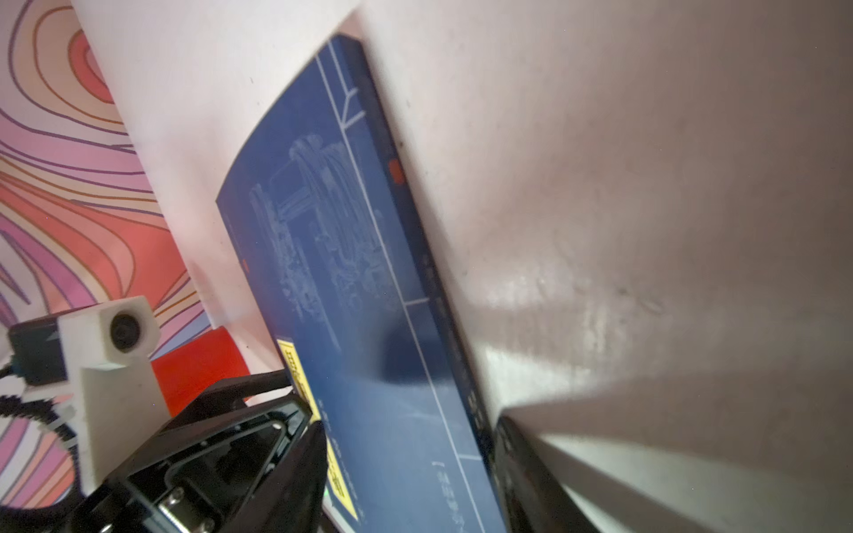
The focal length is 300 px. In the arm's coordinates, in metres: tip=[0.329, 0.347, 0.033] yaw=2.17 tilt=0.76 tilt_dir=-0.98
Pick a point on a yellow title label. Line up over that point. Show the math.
Yellow title label: pixel (288, 350)
Going straight down, the gripper lands at: (438, 413)
Error right in the image ≈ -0.097 m
Error up in the image ≈ -0.027 m (measured parallel to the ground, though from here the point appears above the landing spot)
Image right, in the arm's axes = (cos(yaw), sin(yaw)) = (cos(2.17), sin(2.17)) = (-0.564, 0.826)
Image up, in the arm's axes = (-sin(yaw), cos(yaw)) = (-0.826, -0.564)
Move = error right × image right + error up × image up = -0.097 × (-0.564, 0.826) + (-0.027) × (-0.826, -0.564) = (0.077, -0.065) m
Goal = tip + move = (0.329, 0.347) + (0.077, -0.065) = (0.406, 0.282) m
Distance to move = √(0.077² + (-0.065)²) = 0.101 m
Lined up to begin with (within 0.02 m)? 0.101 ≥ 0.02, so no
